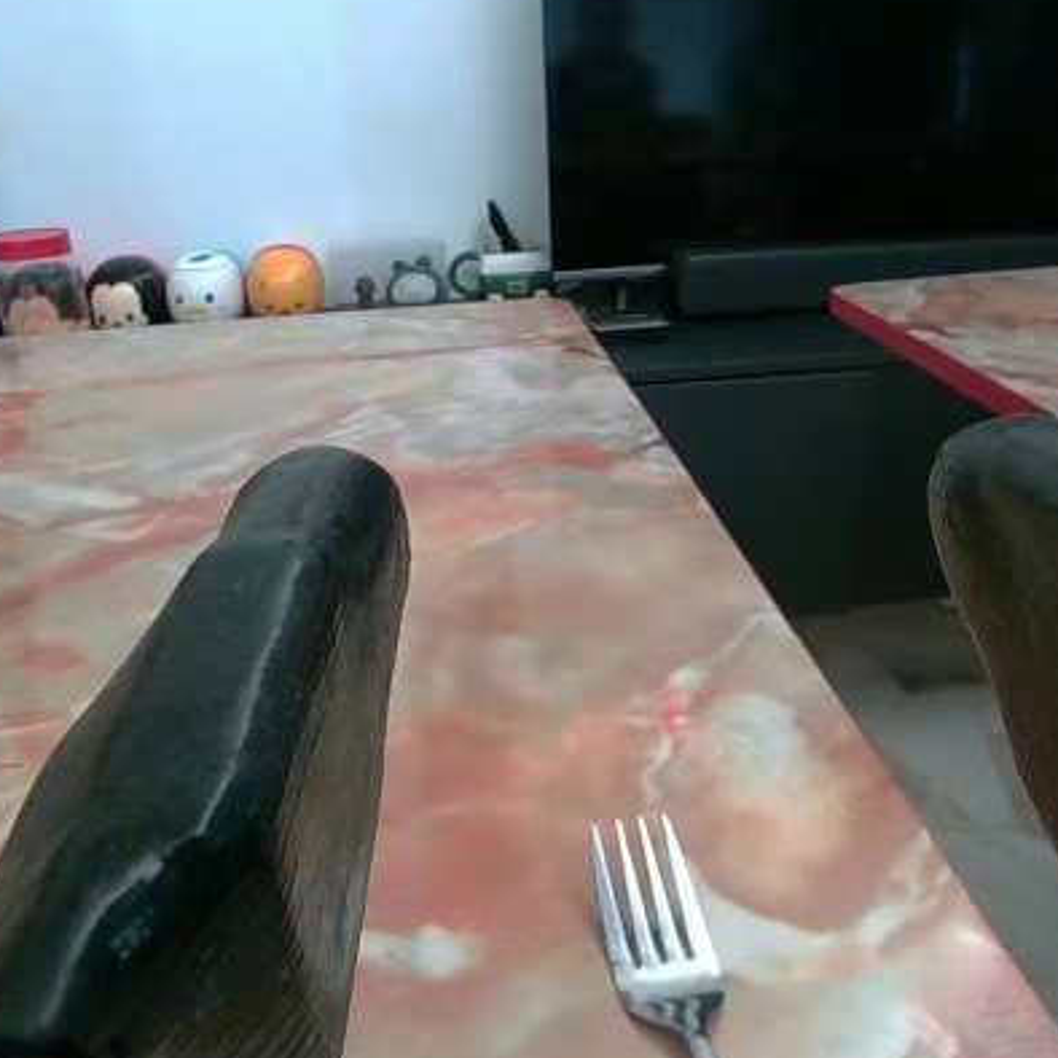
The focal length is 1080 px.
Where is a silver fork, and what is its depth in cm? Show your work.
Pixel: (667, 951)
Endpoints: (624, 1009), (724, 977)
Size in the image = √((724 − 624)² + (1009 − 977)²) = 105 px
True size ≈ 2.5 cm
Depth = focal length × true size / size in the image = 1080 × 2.5 / 105 = 25.7 cm
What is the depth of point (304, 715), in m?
0.06
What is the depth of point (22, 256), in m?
1.30
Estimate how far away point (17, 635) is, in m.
0.42
